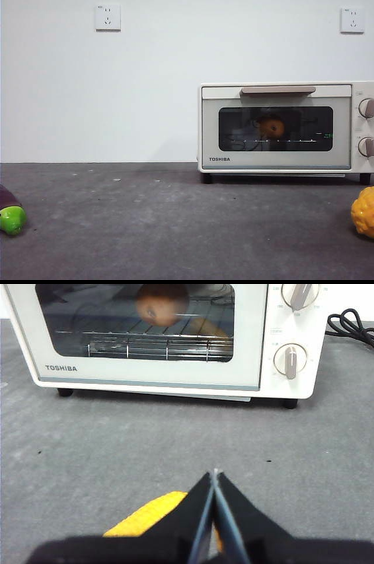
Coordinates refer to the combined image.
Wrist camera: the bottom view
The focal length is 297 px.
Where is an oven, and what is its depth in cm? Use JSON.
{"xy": [165, 373], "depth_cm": 37.1}
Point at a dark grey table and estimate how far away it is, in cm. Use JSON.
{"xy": [343, 455], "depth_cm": 32.3}
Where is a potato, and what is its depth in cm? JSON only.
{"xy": [160, 302], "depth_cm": 32.6}
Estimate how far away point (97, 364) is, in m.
0.373
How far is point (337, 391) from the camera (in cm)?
44.3
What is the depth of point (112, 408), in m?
0.400
